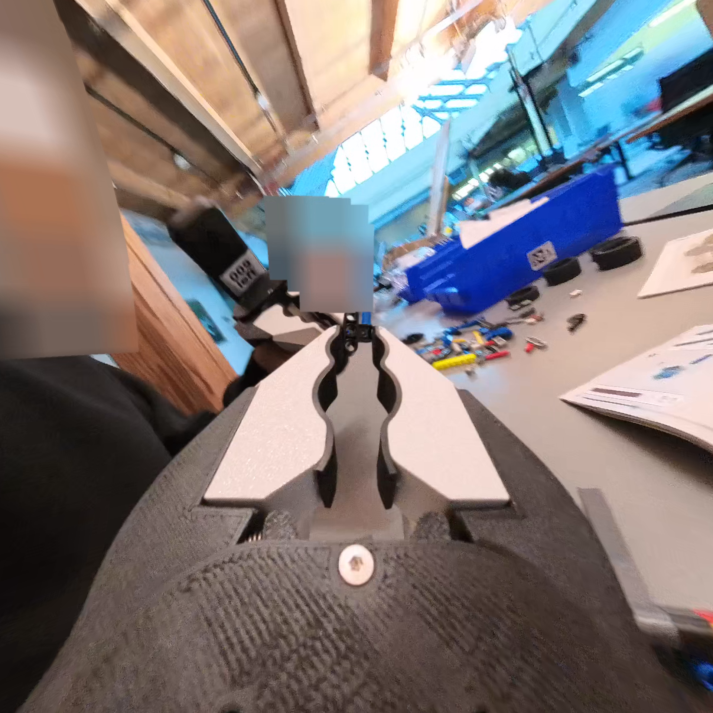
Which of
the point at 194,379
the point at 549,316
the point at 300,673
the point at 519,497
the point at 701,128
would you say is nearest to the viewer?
the point at 300,673

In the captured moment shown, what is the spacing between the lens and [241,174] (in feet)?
15.49

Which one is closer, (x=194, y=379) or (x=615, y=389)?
(x=615, y=389)

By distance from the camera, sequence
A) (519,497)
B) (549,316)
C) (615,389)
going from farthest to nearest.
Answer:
(549,316), (615,389), (519,497)

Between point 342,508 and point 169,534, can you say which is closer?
point 169,534

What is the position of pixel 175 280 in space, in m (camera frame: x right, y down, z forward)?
(-2.604, -1.092, 4.303)

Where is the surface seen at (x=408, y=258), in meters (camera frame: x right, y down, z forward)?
(0.173, -0.329, 1.002)

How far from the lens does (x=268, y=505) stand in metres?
0.06

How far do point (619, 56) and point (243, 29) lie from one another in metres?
5.02

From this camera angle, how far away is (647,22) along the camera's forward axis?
3.87 m

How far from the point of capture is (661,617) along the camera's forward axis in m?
0.08

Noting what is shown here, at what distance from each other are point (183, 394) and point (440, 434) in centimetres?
87.1

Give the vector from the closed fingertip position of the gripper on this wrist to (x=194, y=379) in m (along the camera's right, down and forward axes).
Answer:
(-0.427, 0.075, 0.635)

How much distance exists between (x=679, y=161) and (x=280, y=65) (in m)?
4.77

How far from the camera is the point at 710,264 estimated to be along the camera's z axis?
261 mm

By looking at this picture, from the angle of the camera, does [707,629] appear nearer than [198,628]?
No

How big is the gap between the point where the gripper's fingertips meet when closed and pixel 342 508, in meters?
0.16

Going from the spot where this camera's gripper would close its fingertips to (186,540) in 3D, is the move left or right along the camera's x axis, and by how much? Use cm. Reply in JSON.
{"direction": "left", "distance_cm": 3.2}

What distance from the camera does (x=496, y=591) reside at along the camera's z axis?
4.7 centimetres

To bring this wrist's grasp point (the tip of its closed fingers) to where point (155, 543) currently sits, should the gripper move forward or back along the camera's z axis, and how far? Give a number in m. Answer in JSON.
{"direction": "back", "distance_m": 0.097}

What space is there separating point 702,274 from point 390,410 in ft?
1.10

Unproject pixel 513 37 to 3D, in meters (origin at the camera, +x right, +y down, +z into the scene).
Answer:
(2.145, -4.358, 4.089)

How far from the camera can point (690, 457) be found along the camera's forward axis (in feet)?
0.45

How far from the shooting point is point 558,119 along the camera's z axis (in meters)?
4.65

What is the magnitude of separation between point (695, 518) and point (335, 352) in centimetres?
15.6

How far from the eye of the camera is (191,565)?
0.05 meters

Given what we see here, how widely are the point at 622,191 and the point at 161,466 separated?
5808mm
